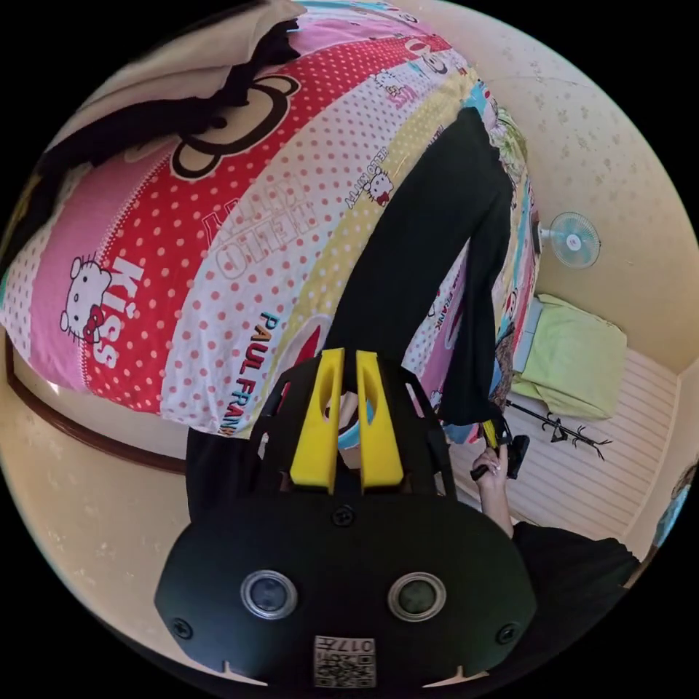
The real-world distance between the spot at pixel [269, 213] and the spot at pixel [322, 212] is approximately 7.7 centimetres.
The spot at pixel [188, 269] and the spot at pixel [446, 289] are 51.7 centimetres apart.
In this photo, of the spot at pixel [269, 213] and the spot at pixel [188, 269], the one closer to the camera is the spot at pixel [188, 269].
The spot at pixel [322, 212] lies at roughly 24.1 centimetres from the camera.
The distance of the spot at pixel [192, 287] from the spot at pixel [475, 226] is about 65.3 centimetres.
